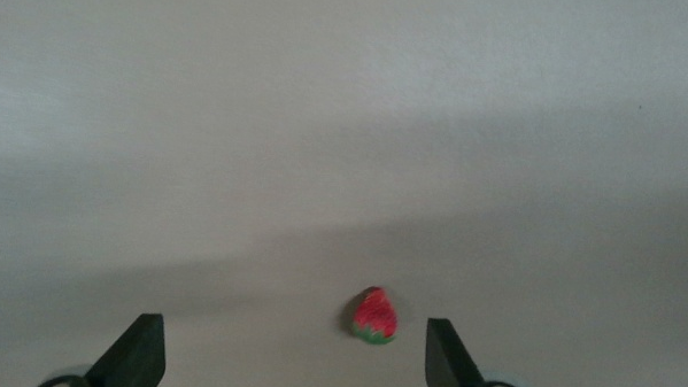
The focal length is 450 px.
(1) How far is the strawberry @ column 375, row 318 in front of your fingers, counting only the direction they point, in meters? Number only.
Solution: 0.132
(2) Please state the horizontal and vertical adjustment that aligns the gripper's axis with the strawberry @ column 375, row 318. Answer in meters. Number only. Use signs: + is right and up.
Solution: (0.044, -0.046)
